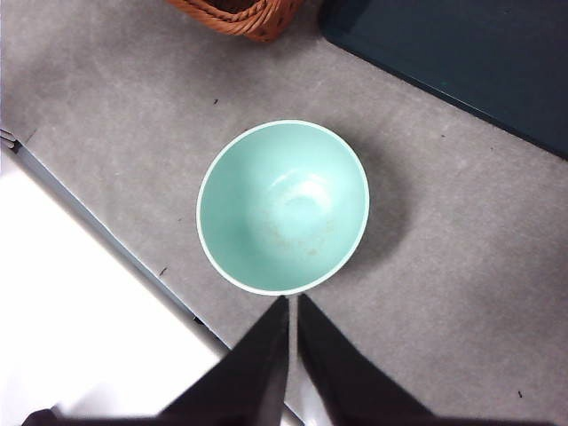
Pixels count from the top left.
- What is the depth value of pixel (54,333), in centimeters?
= 35.5
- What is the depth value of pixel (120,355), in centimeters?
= 33.2
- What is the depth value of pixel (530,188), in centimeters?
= 27.6
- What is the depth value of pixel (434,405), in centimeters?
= 26.2
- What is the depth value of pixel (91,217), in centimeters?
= 37.7
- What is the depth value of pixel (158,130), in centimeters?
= 37.7
